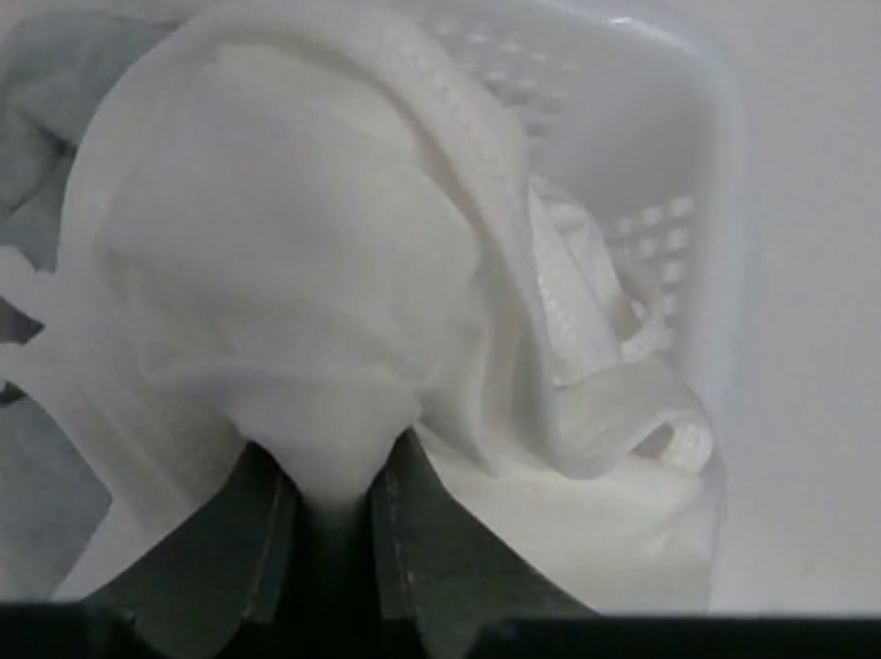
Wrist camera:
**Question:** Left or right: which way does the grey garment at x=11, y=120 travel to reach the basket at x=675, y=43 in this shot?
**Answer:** right

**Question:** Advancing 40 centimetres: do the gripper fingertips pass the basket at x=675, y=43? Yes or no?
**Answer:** yes

